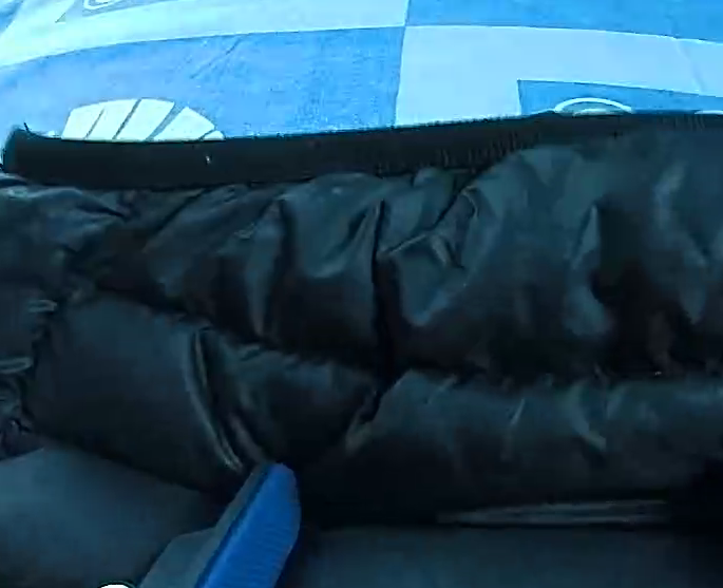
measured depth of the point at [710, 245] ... 10.9 centimeters
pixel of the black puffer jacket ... [610, 266]
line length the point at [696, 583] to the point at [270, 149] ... 13.1 centimeters
